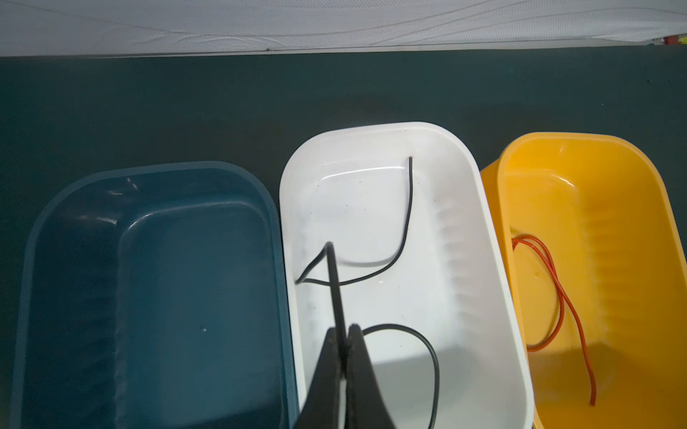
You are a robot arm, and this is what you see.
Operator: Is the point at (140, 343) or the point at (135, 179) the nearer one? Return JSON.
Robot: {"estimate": "point at (135, 179)"}
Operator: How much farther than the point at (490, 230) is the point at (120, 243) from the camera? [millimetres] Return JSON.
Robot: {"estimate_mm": 28}
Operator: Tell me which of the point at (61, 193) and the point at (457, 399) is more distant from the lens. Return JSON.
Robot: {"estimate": "point at (457, 399)"}
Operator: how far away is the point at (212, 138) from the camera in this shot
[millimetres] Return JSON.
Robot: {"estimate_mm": 254}
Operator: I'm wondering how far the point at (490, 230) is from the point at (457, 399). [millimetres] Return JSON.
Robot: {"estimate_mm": 145}
